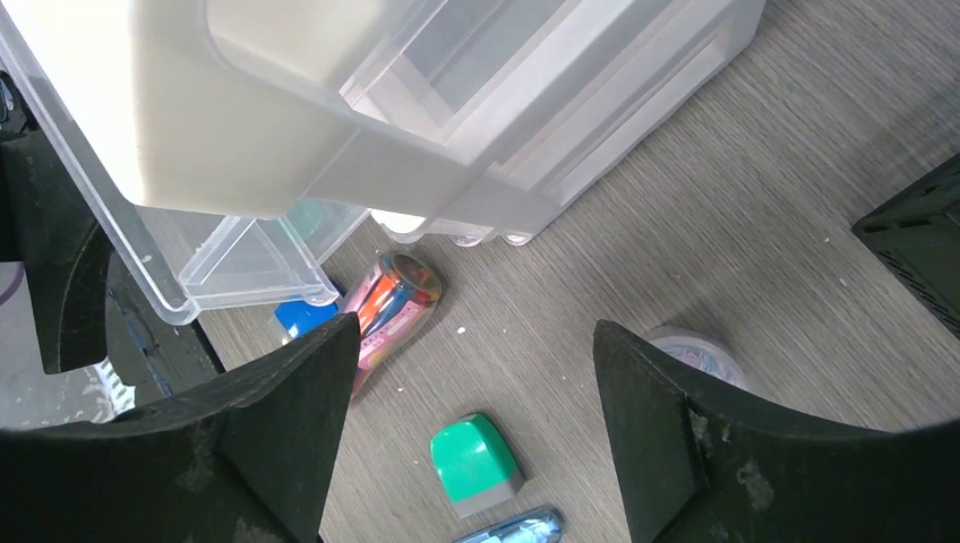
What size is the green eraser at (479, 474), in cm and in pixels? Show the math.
Physical size ≈ 5.2 cm
Edge pixels: (454, 423), (494, 504)
Size in the image = √((494 - 454)² + (504 - 423)²) = 90 px
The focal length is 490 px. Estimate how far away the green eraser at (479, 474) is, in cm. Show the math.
Distance = focal length × physical size / size in the image = 490 × 5.2 / 90 = 28.3 cm
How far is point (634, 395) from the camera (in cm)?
11.0
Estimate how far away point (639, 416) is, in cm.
10.6
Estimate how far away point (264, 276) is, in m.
0.148
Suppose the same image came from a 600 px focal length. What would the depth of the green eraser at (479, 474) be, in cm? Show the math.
Distance = focal length × physical size / size in the image = 600 × 5.2 / 90 = 34.7 cm
